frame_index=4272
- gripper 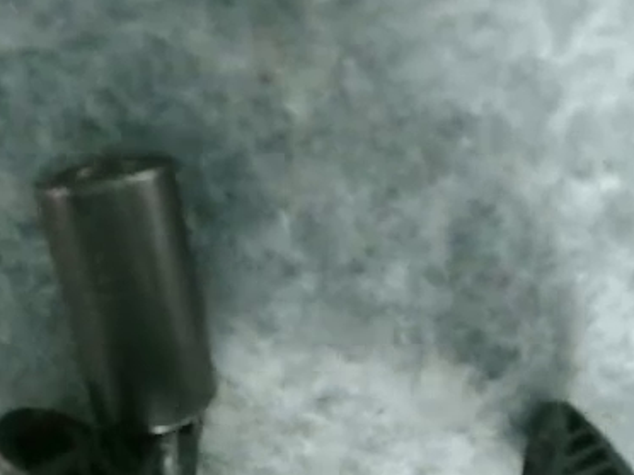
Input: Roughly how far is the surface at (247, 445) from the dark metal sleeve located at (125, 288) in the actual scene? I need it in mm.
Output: 32
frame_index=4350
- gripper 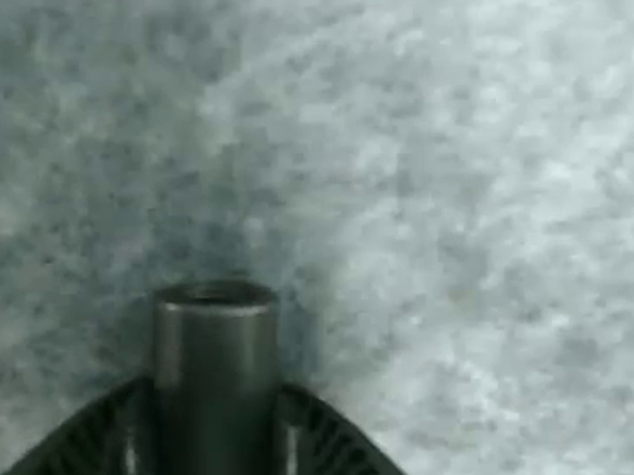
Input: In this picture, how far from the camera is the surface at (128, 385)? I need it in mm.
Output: 111
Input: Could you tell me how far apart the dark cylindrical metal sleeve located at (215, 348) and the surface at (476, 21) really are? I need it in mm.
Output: 55
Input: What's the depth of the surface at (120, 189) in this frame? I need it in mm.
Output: 110
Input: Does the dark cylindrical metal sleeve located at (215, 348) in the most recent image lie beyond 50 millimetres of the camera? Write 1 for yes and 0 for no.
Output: 1
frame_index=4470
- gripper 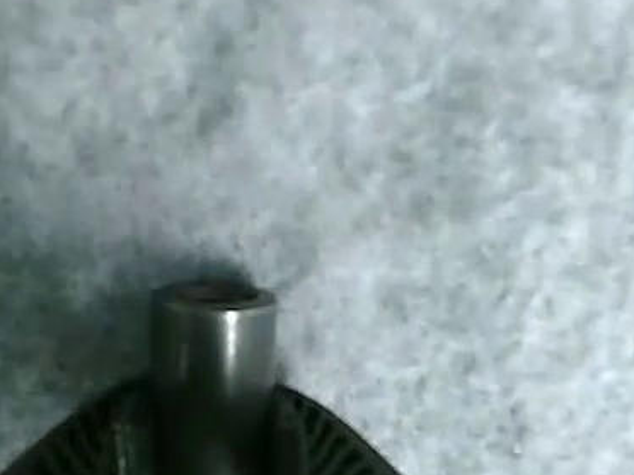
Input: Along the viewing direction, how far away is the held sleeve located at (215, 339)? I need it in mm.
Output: 100
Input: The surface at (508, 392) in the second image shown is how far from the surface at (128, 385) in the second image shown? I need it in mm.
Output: 56
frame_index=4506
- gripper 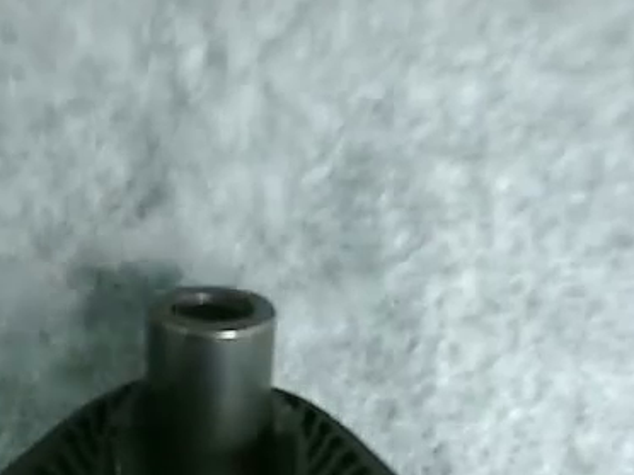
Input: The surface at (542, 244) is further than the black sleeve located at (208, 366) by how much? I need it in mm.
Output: 34
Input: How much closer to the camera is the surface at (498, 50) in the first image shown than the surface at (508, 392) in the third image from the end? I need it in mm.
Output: 23
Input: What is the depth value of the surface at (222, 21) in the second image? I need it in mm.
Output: 105
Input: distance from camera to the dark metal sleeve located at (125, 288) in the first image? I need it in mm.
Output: 94
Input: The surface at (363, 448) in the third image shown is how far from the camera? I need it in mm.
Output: 103
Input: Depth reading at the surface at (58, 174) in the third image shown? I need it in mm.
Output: 108
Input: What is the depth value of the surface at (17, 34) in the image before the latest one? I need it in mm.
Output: 105
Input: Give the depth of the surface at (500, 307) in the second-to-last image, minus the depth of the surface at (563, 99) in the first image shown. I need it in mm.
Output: 21
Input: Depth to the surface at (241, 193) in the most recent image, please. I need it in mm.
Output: 130
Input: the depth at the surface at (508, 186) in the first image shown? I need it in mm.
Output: 100
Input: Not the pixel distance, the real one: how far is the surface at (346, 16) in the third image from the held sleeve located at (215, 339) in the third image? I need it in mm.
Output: 49
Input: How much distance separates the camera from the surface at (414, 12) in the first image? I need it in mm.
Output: 92
